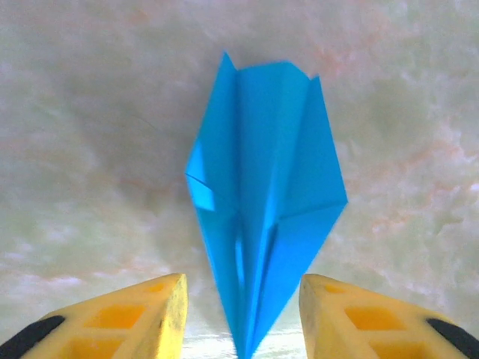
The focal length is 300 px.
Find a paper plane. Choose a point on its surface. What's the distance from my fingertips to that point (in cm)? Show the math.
Where the fingertips would meet: pixel (242, 271), depth ≈ 9.5 cm
Paper plane: pixel (262, 202), depth ≈ 18.3 cm
Ahead = object depth - fingertip depth = 18.3 - 9.5 = 8.8 cm
Right of the fingertips ≈ 1.3 cm
Down from the fingertips ≈ -1.5 cm
Total distance = √(ahead² + right² + down²) = √(8.8² + 1.3² + (-1.5)²) = 9.0 cm
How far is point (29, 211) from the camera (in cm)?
18.8
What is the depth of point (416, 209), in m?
0.23
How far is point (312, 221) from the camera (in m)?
0.19
